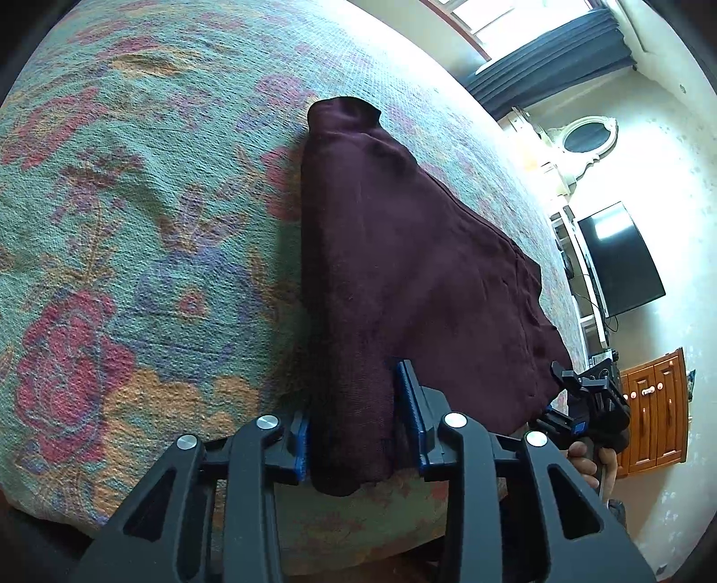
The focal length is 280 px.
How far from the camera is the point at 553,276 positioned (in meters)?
0.53

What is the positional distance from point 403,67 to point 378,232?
1.658 feet

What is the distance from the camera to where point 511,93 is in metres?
2.00

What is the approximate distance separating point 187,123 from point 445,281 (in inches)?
6.41

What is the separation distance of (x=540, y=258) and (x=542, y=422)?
1.286ft

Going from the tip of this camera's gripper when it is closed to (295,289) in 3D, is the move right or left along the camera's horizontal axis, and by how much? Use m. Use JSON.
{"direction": "left", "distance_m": 0.024}

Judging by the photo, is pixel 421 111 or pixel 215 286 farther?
pixel 421 111

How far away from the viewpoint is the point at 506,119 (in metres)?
2.19

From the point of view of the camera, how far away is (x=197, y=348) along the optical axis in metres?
0.07

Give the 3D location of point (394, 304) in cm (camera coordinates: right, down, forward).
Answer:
(1.5, 0.2, 12.3)

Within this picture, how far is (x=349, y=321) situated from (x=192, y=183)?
8.1 centimetres

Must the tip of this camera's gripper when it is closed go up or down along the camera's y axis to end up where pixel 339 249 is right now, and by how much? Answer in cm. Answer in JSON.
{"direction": "up", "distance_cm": 5.3}

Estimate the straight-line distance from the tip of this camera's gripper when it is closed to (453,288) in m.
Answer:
0.08

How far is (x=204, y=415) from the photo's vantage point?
0.222 ft

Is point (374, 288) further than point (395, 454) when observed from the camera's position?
Yes

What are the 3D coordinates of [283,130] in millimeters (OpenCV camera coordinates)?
(-42, -94, 127)

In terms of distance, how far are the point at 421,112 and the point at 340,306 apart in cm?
35.8

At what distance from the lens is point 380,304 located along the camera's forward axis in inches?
4.52

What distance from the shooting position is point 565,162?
73.41 inches

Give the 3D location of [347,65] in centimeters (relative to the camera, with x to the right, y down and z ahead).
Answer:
(-1.5, -27.1, 23.2)

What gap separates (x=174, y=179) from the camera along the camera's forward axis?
7.9 cm

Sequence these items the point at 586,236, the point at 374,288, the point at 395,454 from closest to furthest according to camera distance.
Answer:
the point at 395,454
the point at 374,288
the point at 586,236

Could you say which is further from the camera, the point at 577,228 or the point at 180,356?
the point at 577,228

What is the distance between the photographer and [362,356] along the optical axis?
92 millimetres

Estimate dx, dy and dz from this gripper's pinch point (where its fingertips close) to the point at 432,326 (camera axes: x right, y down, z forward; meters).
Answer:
(0.038, -0.021, 0.009)

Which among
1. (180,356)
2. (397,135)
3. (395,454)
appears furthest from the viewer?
(397,135)

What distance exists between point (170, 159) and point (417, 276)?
0.13 metres
